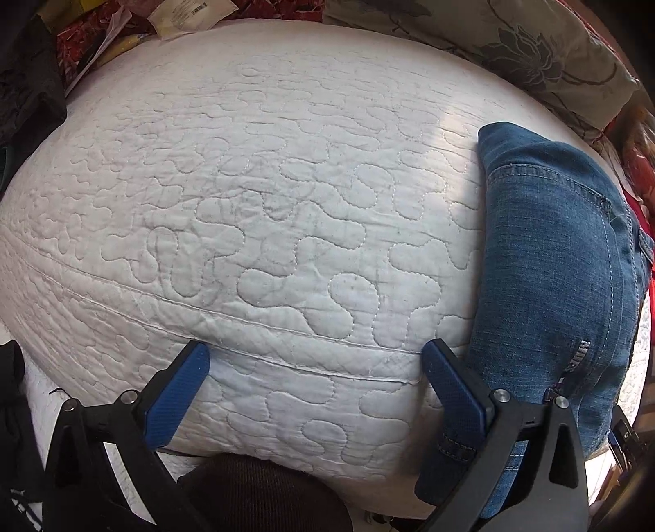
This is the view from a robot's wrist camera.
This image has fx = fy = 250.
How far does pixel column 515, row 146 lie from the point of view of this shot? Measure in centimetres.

10.0 centimetres from the camera.

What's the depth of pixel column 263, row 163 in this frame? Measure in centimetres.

Roughly 12.6 centimetres from the viewpoint.

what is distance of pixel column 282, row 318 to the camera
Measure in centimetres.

It's about 10.6 centimetres away.

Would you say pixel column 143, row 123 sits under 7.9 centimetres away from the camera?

No

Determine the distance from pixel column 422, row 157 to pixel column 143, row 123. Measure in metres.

My estimate is 0.209 metres.

